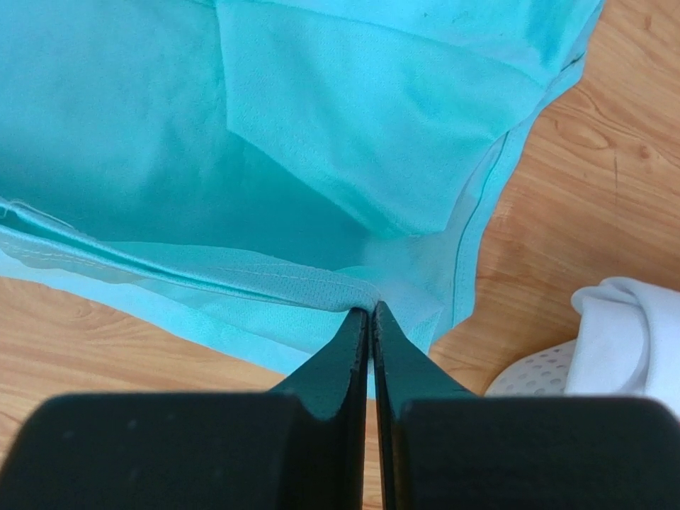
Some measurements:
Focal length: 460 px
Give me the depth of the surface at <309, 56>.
24.3 centimetres
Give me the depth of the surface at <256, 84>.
23.7 centimetres
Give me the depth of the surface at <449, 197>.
26.9 centimetres
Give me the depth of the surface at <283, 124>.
24.4 centimetres
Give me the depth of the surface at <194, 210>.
25.6 centimetres
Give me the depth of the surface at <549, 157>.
28.8 centimetres
